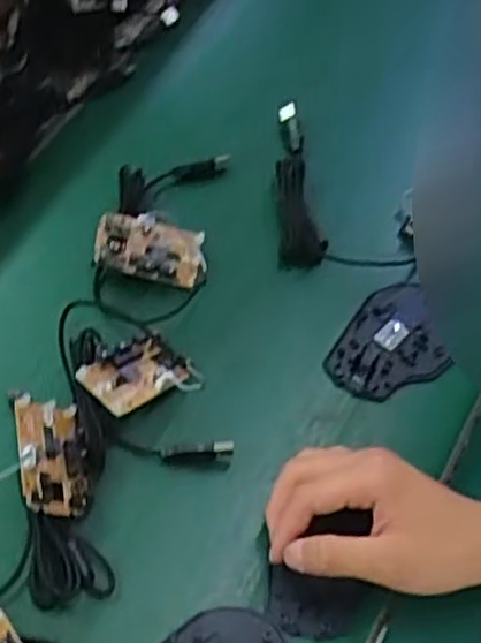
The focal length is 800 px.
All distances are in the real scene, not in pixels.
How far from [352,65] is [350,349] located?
1.610 ft

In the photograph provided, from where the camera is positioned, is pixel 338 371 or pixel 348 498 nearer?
pixel 348 498

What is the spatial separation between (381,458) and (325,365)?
5.20 inches

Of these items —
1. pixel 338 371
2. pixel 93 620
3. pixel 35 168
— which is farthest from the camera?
pixel 35 168

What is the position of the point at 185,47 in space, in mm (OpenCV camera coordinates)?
(-55, -250, 796)

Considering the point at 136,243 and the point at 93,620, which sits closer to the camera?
the point at 93,620

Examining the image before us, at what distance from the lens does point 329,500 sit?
1.498 feet

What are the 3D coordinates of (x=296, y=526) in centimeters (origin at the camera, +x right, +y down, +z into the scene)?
(3.3, 11.9, 46.0)

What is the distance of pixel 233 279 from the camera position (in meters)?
0.62

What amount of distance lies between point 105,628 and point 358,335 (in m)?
0.28

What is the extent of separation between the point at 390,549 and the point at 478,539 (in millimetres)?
48

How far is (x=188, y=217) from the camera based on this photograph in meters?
0.63

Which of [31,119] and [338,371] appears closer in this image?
[338,371]

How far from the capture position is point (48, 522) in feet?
1.54

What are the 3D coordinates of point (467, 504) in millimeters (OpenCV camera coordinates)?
(128, 104, 463)

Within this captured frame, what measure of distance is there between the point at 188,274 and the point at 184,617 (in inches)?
10.28

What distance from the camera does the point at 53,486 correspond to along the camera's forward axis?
472 millimetres

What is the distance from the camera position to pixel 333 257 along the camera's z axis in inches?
25.12

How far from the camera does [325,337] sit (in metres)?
0.60

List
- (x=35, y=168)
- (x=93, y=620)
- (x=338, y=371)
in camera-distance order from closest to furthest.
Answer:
(x=93, y=620), (x=338, y=371), (x=35, y=168)

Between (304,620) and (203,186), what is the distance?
364 mm

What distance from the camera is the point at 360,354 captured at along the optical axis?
584 millimetres

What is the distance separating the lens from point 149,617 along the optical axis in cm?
45.4
